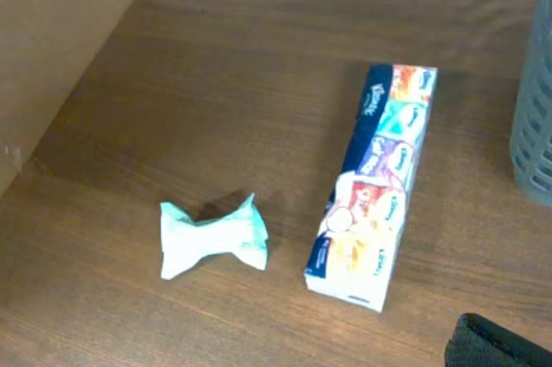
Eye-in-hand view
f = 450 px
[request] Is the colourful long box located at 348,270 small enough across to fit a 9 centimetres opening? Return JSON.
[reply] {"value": true}
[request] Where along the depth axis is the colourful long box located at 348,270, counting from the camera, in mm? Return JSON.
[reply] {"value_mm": 405}
